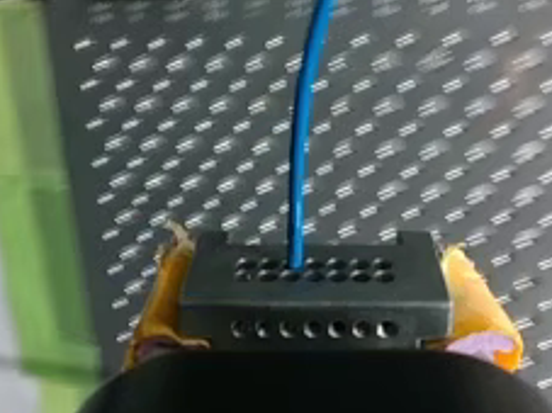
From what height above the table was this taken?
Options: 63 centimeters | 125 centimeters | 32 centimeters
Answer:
32 centimeters
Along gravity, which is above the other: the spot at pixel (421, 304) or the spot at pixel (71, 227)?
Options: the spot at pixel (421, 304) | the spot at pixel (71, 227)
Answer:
the spot at pixel (421, 304)
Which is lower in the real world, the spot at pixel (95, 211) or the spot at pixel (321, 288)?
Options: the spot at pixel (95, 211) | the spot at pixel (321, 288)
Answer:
the spot at pixel (95, 211)
